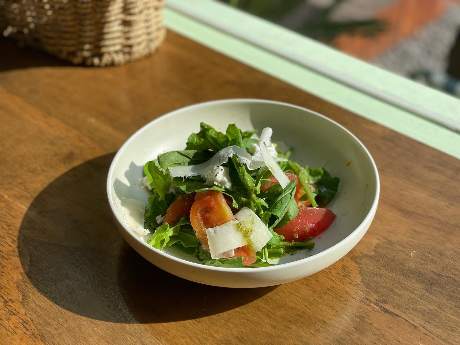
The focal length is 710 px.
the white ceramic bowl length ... 23.0 centimetres
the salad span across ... 13.5 centimetres
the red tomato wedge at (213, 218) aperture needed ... 3.1 centimetres
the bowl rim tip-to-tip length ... 19.8 centimetres
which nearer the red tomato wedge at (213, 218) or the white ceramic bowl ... the red tomato wedge
